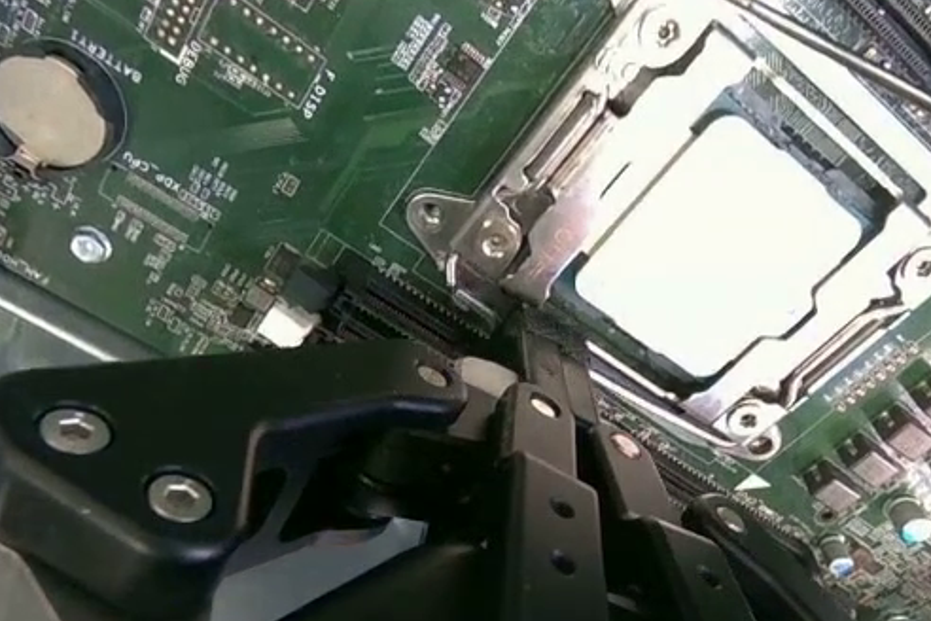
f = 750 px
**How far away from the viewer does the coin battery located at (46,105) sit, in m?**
0.13 metres.

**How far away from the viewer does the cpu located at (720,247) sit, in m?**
0.14 metres.

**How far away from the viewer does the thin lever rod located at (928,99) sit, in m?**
0.13 metres.

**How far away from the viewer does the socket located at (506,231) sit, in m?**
0.14 metres.

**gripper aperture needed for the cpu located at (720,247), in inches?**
2 inches.

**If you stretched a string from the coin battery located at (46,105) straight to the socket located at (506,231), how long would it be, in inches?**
3 inches.

